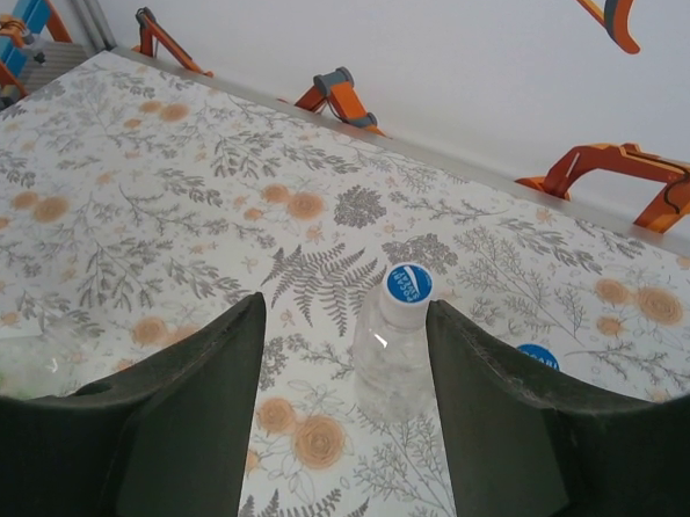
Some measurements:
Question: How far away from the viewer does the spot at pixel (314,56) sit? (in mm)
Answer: Approximately 578 mm.

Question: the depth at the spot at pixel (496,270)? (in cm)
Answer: It's about 44.6 cm away.

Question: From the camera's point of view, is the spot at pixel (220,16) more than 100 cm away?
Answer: No

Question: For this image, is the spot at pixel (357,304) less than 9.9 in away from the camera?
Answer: No

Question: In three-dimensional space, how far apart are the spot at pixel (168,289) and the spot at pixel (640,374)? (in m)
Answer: Approximately 0.432 m.

